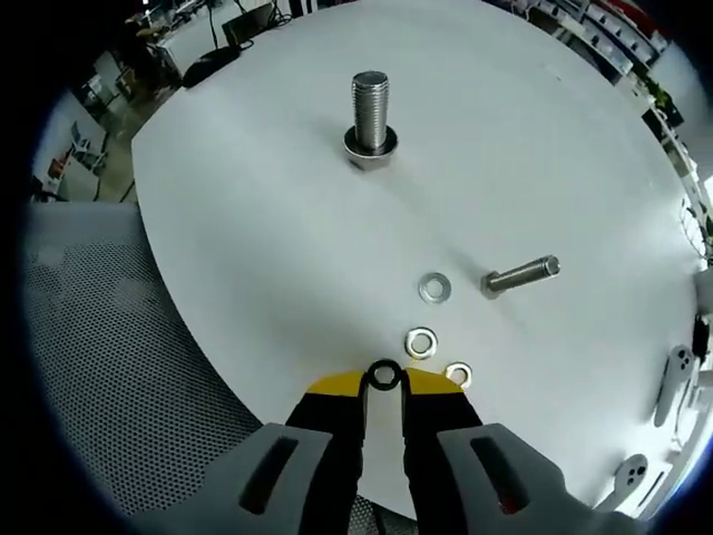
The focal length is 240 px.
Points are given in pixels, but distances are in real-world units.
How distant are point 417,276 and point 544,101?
29.9 cm

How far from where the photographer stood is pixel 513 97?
0.602 feet

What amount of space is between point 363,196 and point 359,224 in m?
0.02

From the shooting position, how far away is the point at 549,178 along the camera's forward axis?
158 millimetres

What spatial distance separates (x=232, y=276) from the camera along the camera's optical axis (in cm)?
13.8

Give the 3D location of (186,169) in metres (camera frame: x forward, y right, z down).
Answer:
(0.160, -0.183, -0.094)

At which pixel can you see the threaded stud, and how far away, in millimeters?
(369,114), 110 millimeters

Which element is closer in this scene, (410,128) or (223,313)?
(223,313)

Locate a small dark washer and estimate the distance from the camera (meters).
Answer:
[386, 376], 0.125 meters

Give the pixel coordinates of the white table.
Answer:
[245, 245]

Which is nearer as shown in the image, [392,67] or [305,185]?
[305,185]

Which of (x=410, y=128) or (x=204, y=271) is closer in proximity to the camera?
(x=204, y=271)

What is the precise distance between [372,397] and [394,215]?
0.11 m

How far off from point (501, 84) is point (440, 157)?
178 mm

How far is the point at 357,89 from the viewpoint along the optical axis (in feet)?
0.31

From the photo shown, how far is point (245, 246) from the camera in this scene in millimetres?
142

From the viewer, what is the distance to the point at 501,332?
0.428 feet

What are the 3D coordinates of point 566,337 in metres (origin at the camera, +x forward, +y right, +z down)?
(0.128, 0.145, 0.054)

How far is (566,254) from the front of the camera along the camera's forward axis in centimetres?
14.2

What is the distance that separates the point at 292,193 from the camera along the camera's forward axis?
0.15m
